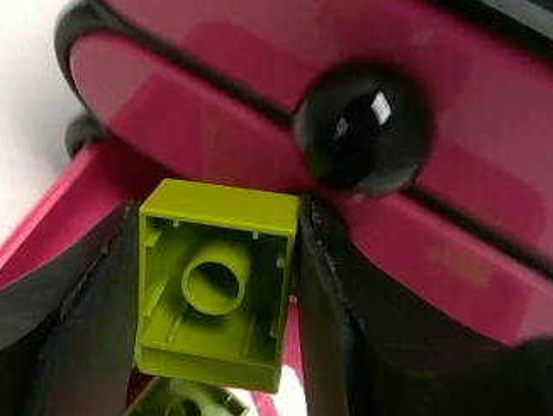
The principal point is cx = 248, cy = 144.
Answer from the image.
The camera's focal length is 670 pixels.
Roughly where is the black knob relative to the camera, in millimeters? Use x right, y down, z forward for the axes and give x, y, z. 22, -3, 128
